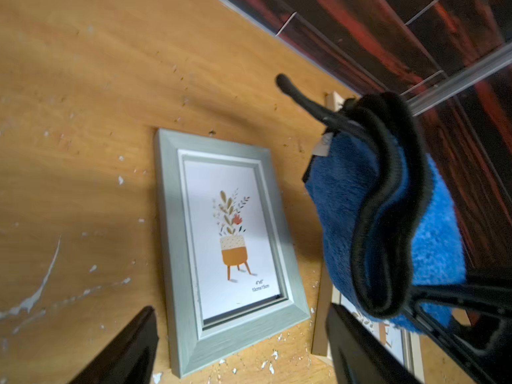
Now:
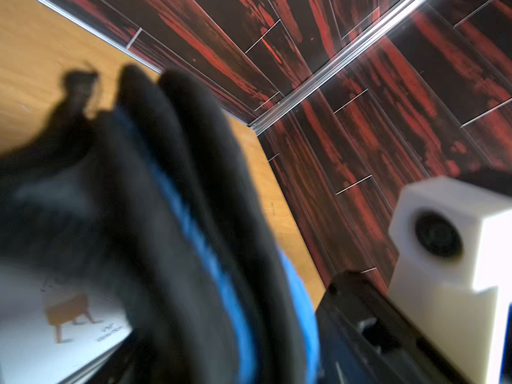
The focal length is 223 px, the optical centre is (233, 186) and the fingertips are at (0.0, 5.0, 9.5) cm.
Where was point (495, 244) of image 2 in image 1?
out of view
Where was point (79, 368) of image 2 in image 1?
[239, 306]
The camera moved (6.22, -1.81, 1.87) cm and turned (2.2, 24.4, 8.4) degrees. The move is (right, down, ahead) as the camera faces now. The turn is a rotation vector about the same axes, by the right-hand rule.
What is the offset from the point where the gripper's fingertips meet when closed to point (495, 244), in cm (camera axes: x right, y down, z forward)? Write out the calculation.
Match in image 1: out of view, so can't triangulate
Depth by eye ≈ 7.6 cm
Right of the camera ≈ 9.0 cm
Down from the camera ≈ 1.8 cm
From the fingertips = (right, down, depth) − fingertips = (9.0, 1.8, 7.6) − (0.0, 5.0, 9.5) = (9.0, -3.2, -1.9) cm
Would closing now pinch that exact spot? no
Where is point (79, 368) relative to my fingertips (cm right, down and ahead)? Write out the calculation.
Match in image 1: (239, 306)
Lens distortion: small
Corrected for the turn = (239, 306) rotated by (-2.2, -24.4, -8.4) degrees = (159, 331)
Parallax in x = 159 − 79 = 80 px
Pixels from centre = 159 − 233 = -74 px
Depth = (focal length × move right − pixels from centre × move ahead) / parallax = (223 × 6.22 − (-74) × 1.87) / 80 = (1387.06 − (-138.38)) / 80 = 1525.44 / 80 = 19.1 cm
Right of the camera ≈ -13.4 cm
Down from the camera ≈ 14.6 cm
From the fingertips = (right, down, depth) − fingertips = (-13.4, 14.6, 19.1) − (0.0, 5.0, 9.5) = (-13.4, 9.6, 9.6) cm
Would closing now pinch that exact spot? no
